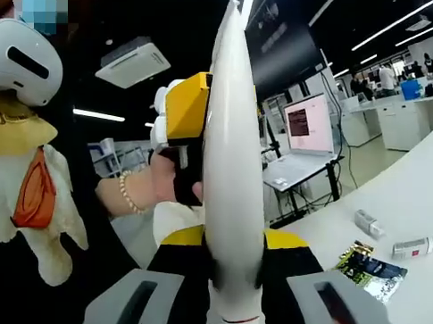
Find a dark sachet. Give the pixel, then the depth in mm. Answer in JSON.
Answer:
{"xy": [370, 268], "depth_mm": 233}

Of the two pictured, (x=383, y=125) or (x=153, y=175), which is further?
(x=383, y=125)

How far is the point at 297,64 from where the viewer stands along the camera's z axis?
0.514 meters

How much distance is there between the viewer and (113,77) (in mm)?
2418

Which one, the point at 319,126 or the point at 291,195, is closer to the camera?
the point at 319,126

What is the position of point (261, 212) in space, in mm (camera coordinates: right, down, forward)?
(19, 23, 80)

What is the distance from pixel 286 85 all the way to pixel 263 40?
21.5 cm

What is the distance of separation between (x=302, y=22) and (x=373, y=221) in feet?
1.940

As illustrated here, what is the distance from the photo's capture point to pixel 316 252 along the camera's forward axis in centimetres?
38.2

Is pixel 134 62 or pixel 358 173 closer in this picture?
pixel 358 173

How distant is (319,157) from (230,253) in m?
0.707

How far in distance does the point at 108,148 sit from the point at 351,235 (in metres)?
6.039

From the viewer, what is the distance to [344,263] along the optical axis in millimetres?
294

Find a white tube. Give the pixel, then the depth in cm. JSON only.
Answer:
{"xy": [232, 153], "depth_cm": 7.6}

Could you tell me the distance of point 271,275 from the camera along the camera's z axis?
0.210 ft

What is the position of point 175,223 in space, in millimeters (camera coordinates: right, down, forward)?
(-144, 213, 619)

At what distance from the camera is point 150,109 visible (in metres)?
5.282

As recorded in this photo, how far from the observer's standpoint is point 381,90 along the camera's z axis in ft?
10.286

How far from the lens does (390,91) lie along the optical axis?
9.499 feet
